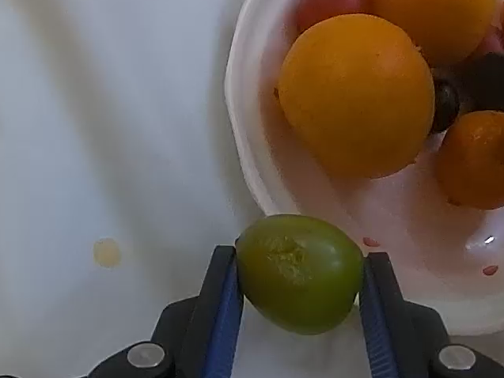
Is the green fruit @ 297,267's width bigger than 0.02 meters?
yes
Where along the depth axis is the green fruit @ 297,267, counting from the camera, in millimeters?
110 millimeters
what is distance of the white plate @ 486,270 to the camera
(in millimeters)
200 millimeters
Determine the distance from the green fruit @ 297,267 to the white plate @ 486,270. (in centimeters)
12.6 centimeters
